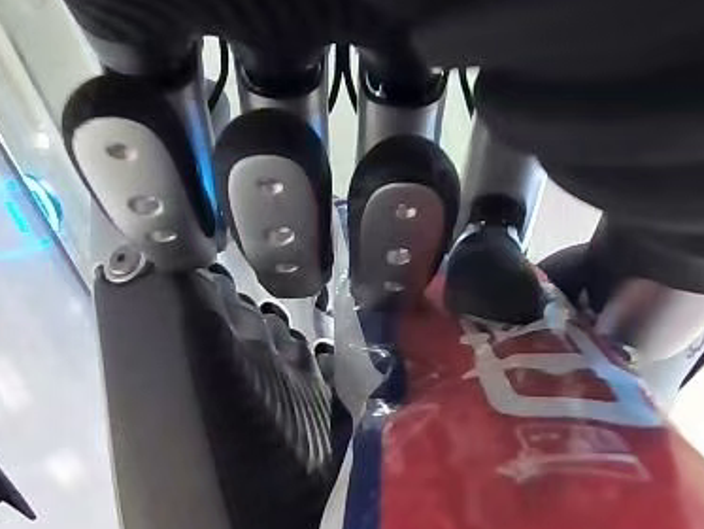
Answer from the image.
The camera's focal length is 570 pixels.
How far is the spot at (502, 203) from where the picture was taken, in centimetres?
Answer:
13
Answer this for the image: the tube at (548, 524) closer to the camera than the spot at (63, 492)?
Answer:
yes
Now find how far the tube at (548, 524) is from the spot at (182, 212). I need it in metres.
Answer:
0.08
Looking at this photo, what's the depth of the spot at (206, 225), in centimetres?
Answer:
11
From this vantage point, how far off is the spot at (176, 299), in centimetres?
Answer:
11
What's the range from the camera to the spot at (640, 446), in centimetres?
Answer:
7
